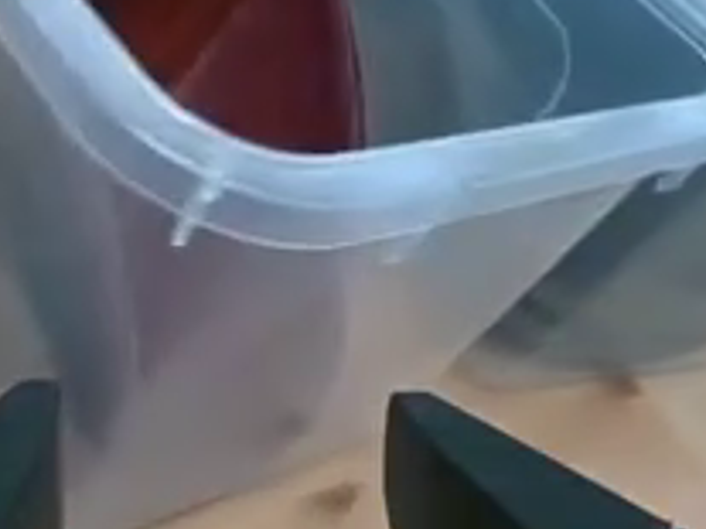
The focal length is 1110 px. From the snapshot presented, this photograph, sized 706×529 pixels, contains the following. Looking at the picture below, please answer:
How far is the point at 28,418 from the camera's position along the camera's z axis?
0.303 ft

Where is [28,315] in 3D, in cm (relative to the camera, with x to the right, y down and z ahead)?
(-6.6, 1.1, 21.9)

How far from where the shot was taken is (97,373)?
0.218m

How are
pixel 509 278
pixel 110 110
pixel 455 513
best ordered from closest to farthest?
pixel 455 513 → pixel 110 110 → pixel 509 278

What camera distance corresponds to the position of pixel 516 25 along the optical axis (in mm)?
331

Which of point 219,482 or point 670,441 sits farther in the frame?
point 670,441

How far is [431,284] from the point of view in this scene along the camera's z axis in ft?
0.837

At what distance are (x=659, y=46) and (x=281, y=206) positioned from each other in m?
0.168

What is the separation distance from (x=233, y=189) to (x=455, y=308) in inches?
5.43

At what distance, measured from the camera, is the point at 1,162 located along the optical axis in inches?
7.88

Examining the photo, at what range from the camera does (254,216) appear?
154mm

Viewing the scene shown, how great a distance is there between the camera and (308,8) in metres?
0.324

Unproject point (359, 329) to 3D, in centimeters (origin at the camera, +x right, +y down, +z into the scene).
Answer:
(0.0, 1.5, 25.5)

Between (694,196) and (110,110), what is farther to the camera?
(694,196)

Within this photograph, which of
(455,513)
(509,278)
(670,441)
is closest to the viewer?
(455,513)

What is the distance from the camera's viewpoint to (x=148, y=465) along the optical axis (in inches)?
10.03

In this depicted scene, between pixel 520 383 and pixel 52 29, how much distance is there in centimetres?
27.4

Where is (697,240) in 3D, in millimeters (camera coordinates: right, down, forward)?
(100, -7, 354)

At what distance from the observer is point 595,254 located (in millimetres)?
350

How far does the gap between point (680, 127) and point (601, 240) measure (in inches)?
4.69

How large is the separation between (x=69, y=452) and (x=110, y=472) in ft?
0.042

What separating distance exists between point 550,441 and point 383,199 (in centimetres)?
23.7
